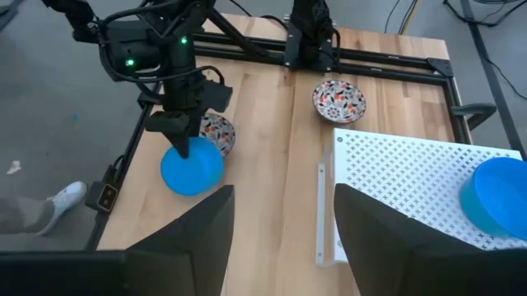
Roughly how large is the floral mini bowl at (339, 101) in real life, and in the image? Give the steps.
True size: about 11.8 cm
Edges: (313, 101), (365, 101)
Size in the image = 365 - 313 = 52 px
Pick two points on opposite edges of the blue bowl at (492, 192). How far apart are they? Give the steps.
True size: about 10.9 cm
Edges: (493, 159), (493, 234)
Size in the image = 234 - 159 = 75 px
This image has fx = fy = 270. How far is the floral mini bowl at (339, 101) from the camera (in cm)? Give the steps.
Distance from the camera = focal length * true size / size in the image = 270 * 11.8 / 52 = 61.3 cm
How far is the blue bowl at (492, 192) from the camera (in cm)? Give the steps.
Distance from the camera = focal length * true size / size in the image = 270 * 10.9 / 75 = 39.2 cm
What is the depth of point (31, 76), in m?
1.778
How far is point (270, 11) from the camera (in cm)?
206.0
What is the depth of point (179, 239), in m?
0.062
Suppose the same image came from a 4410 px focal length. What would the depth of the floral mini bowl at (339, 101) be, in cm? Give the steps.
Distance from the camera = focal length * true size / size in the image = 4410 * 11.8 / 52 = 1000.7 cm
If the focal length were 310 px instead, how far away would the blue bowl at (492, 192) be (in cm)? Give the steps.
Distance from the camera = focal length * true size / size in the image = 310 * 10.9 / 75 = 45.1 cm
